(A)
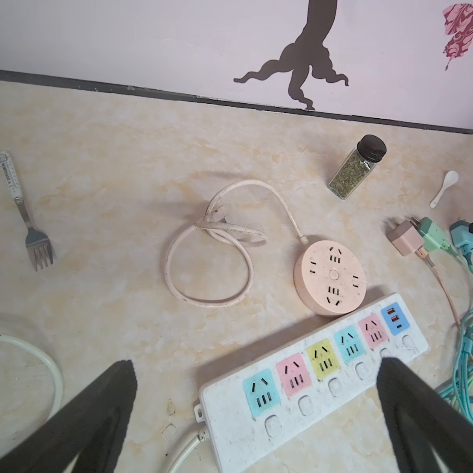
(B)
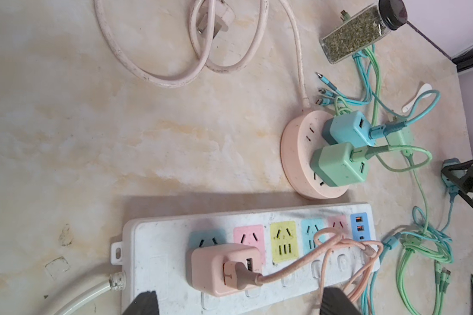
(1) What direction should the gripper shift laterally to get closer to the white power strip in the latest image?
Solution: left
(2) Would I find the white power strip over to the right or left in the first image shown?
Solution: right
